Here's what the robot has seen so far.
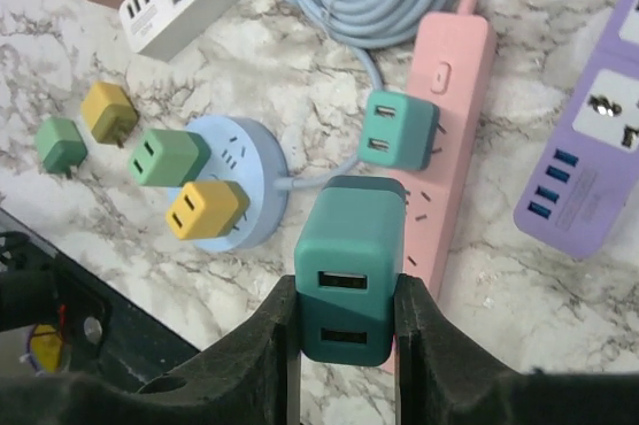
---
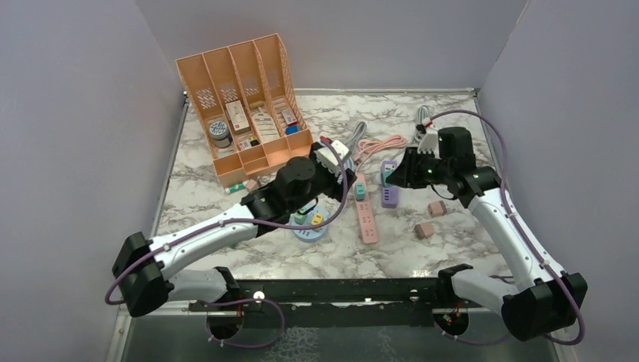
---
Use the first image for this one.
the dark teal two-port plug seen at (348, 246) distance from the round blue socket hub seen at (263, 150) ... 27 cm
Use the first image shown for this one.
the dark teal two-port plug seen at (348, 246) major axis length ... 5 cm
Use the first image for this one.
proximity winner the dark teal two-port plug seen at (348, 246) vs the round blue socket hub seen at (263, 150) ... the dark teal two-port plug
